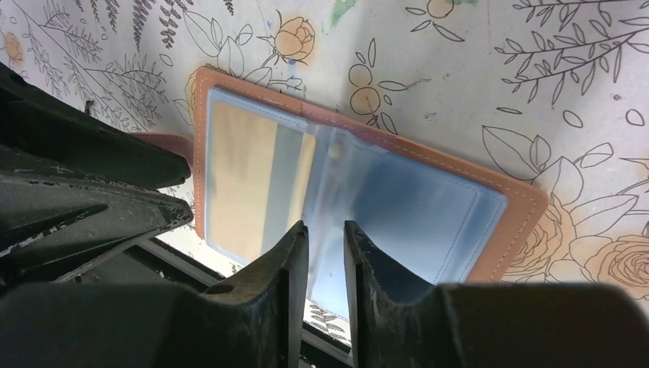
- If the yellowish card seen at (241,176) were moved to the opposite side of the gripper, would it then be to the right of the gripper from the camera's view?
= yes
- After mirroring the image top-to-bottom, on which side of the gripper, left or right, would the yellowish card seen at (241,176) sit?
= left
